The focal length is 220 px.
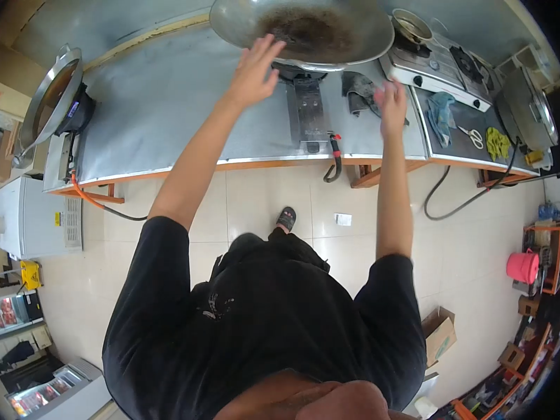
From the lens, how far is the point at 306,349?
0.220m

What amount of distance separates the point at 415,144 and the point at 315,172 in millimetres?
839

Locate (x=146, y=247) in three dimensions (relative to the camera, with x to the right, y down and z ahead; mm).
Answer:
(-181, 52, 253)

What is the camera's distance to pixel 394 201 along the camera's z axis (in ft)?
1.297

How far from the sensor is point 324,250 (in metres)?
1.545

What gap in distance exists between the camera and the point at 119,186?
1.518 m

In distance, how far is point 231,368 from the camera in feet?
0.585

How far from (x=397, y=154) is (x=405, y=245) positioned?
188 mm

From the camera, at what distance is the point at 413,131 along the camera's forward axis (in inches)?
26.07

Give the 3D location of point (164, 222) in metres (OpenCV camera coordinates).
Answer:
(-0.171, 0.019, 0.289)

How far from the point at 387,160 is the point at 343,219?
110.4 cm

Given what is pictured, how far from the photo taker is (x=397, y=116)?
1.288ft

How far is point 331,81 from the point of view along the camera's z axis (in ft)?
2.302

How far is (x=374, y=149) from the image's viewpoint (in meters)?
0.697

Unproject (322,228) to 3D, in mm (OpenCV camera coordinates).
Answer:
(297, 126, 1485)
